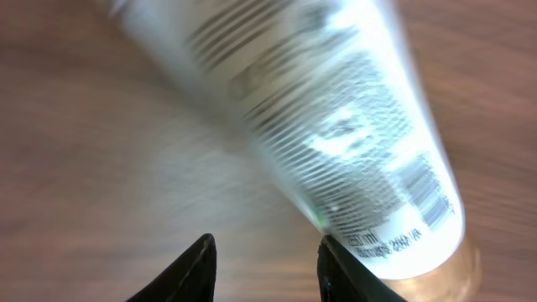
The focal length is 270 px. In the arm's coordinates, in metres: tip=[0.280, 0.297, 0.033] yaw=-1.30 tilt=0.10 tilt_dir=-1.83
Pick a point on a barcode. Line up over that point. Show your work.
Barcode: pixel (418, 177)
Spot straight below the gripper: (258, 183)
Offset right in the image ≈ 0.065 m
Offset up in the image ≈ 0.013 m
Image right, in the arm's axes = (cos(yaw), sin(yaw)) = (cos(-1.30), sin(-1.30)) = (0.267, -0.964)
Image up, in the arm's axes = (-sin(yaw), cos(yaw)) = (0.964, 0.267)
Move = offset right × image right + offset up × image up = 0.065 × (0.267, -0.964) + 0.013 × (0.964, 0.267) = (0.030, -0.059) m
New position = tip + move = (0.280, 0.297) + (0.030, -0.059) = (0.310, 0.238) m
Length of the move = √(0.030² + (-0.059)²) = 0.066 m
Lined up to begin with (within 0.02 m)? 0.066 ≥ 0.02, so no
